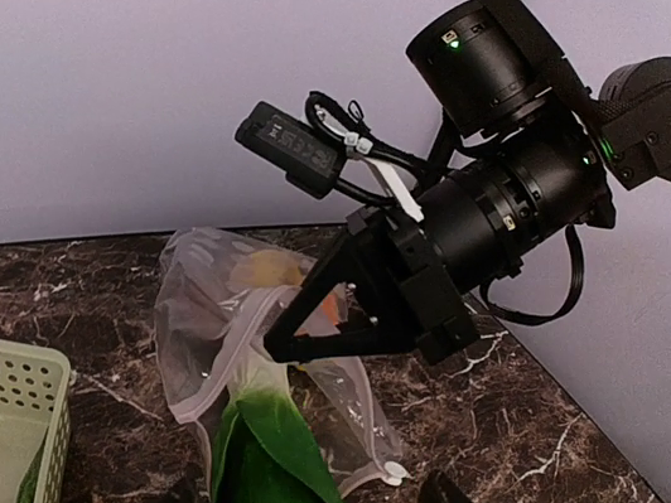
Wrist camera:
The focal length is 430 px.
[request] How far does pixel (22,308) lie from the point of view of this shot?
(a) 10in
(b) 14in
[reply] (b)
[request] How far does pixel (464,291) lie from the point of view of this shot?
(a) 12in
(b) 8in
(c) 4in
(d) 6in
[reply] (b)
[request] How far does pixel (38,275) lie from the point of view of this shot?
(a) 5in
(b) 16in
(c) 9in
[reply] (b)
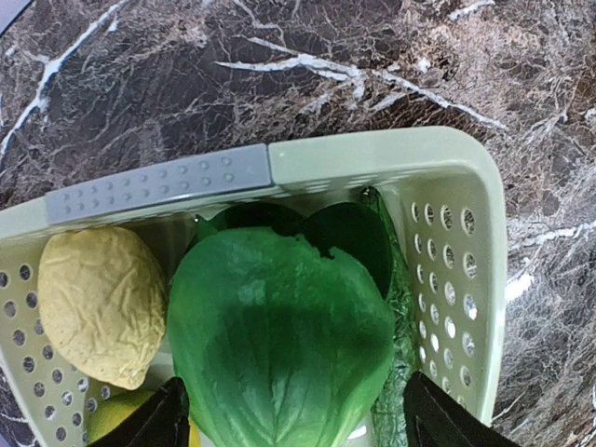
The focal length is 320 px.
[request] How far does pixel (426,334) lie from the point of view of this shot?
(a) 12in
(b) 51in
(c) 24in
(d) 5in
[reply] (d)
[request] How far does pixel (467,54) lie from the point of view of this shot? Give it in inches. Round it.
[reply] 6in
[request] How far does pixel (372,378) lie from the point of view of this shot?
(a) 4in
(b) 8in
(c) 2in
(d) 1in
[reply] (a)
